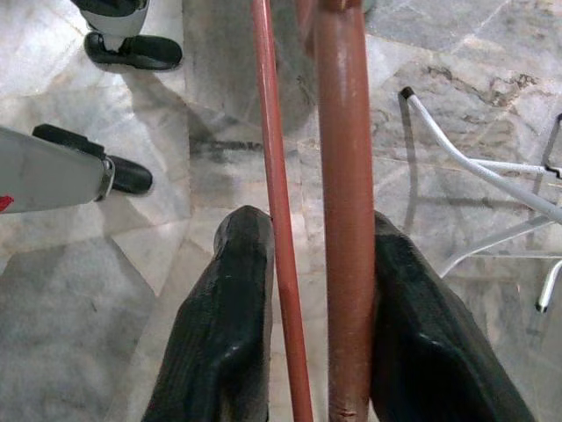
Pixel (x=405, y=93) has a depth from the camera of 902 millimetres.
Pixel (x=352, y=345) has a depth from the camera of 66 millimetres.
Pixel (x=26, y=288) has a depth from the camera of 738 millimetres.
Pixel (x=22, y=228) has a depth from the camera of 727 millimetres.
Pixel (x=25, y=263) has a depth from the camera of 733 millimetres.
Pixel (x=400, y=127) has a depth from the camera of 915 millimetres.
